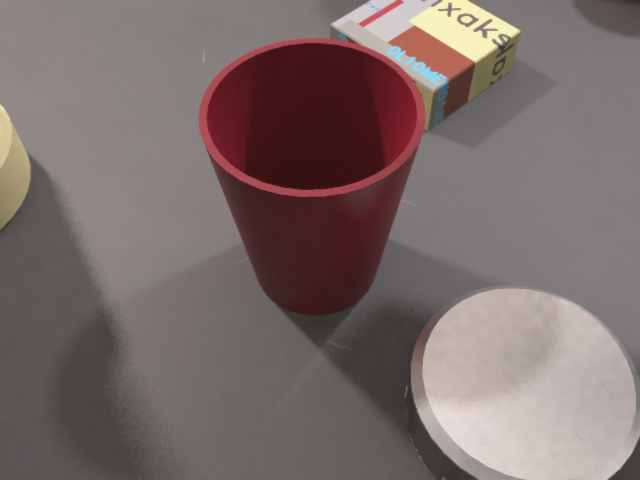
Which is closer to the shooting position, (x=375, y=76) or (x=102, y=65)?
(x=375, y=76)

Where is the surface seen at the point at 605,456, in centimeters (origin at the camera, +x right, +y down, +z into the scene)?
(9.8, 7.4, 24.6)

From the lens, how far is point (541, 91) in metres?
0.41

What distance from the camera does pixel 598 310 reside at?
0.32 m

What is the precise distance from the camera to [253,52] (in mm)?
280

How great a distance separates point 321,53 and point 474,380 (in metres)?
0.14

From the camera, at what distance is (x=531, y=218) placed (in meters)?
0.35

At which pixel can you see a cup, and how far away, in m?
(313,143), 0.318 m

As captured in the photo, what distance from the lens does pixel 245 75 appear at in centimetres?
28.1

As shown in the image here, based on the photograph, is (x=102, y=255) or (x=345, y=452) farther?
(x=102, y=255)

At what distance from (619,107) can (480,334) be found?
0.20 meters

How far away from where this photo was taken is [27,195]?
1.197 feet

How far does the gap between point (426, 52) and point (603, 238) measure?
0.13m

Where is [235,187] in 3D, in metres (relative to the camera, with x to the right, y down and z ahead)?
(-0.029, -0.018, 0.249)

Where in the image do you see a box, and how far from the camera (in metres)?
[435,47], 0.386 metres

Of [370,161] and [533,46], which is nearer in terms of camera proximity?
[370,161]

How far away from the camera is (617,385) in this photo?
26.2 cm

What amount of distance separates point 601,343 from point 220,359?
15.4cm

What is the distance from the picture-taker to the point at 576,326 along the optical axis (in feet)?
0.91
